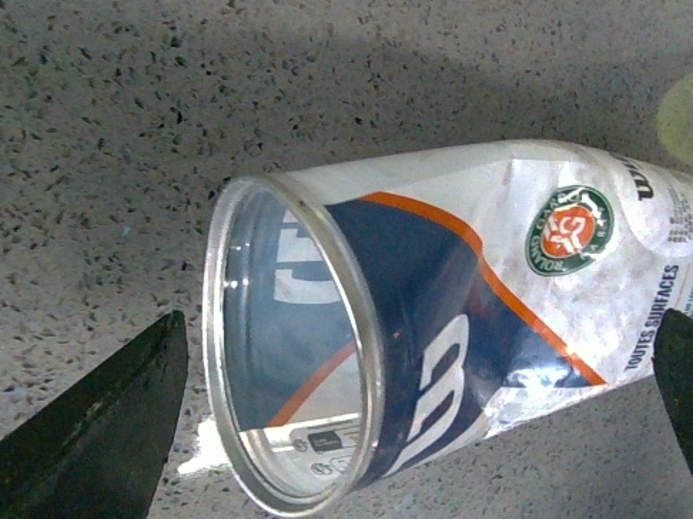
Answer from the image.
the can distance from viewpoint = 9.7 centimetres
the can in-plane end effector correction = 1.0 centimetres left, 0.6 centimetres up
